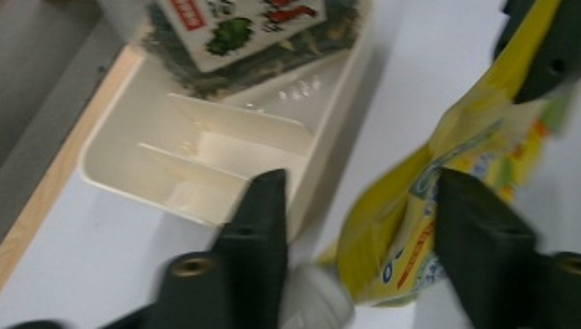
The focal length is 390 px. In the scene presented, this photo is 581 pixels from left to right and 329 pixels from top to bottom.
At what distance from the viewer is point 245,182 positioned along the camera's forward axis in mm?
271

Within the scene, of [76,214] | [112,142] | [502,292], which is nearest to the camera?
[502,292]

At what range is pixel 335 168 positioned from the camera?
12.31 inches

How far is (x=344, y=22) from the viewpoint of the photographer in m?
0.305

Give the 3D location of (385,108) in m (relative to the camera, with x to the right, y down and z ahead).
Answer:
(0.080, -0.046, 0.321)

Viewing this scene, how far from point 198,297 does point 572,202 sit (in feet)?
0.893

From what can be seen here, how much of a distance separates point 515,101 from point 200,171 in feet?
0.774

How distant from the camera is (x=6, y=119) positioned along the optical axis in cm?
153.9

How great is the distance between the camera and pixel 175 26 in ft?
0.844

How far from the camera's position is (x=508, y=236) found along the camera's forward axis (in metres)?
0.067

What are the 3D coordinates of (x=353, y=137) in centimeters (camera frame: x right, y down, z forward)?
(5.2, -2.2, 31.9)

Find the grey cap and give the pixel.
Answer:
(313, 315)

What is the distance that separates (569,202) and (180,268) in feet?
0.884

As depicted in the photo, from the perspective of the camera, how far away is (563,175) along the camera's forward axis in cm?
25.3

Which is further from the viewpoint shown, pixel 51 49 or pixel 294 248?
pixel 51 49

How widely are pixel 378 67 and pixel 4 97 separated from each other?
68.10 inches

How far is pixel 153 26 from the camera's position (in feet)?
0.837

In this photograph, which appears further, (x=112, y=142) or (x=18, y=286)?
(x=18, y=286)
